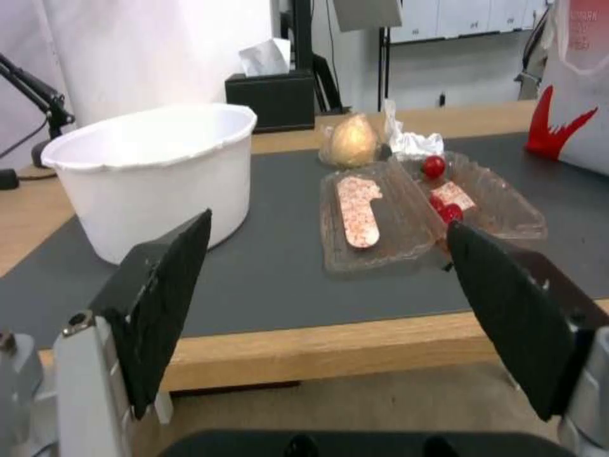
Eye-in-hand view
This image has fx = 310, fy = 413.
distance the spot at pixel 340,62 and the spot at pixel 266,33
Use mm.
about 2254 mm
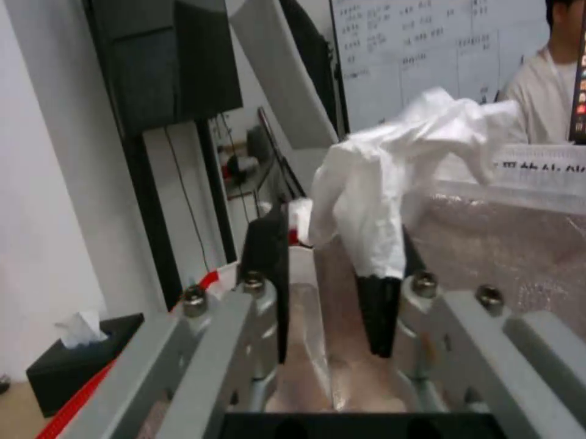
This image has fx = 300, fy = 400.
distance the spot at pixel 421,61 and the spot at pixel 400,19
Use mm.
about 318 mm
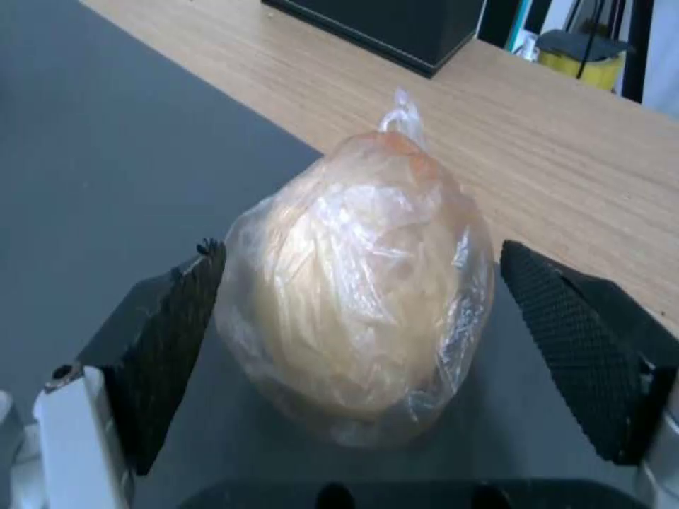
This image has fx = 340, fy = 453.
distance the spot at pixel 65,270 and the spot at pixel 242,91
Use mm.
about 137 mm
